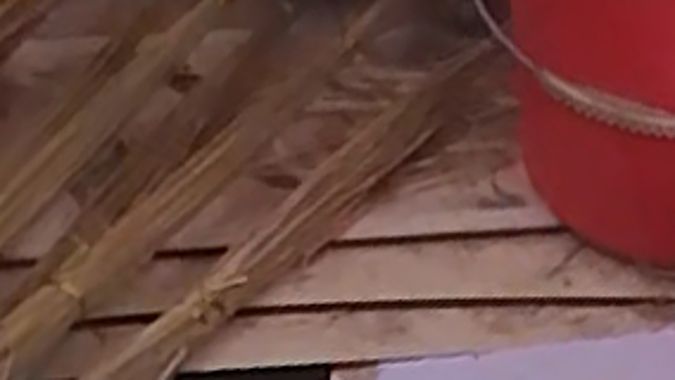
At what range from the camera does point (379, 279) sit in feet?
2.190

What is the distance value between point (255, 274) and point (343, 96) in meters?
0.151

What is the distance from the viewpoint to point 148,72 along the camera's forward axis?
0.718m

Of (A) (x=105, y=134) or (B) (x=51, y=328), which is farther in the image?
(A) (x=105, y=134)

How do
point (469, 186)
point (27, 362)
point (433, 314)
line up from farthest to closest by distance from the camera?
point (469, 186) → point (433, 314) → point (27, 362)

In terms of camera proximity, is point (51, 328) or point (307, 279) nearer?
point (51, 328)

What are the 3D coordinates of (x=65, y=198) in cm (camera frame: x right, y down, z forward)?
(-13.1, 0.4, 67.3)

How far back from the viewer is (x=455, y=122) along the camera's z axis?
0.736 m

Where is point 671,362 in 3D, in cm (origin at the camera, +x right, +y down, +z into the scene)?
(12.9, 6.7, 52.7)

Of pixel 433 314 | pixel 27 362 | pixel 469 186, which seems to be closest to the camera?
pixel 27 362

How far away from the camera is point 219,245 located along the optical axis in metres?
0.691

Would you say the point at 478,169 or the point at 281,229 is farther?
the point at 478,169

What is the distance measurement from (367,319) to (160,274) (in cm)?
10.6

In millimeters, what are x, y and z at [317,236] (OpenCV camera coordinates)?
(-10, 23, 676)

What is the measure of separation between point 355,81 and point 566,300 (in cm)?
20.4

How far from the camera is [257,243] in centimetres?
65.3

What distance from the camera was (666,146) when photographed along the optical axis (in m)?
0.576

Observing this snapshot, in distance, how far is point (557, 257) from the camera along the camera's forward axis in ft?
2.149

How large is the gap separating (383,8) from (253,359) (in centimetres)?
24.0

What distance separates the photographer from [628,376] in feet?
1.714

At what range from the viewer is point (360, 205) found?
2.272ft

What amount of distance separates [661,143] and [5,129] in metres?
0.391

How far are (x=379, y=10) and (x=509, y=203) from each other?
0.494 ft
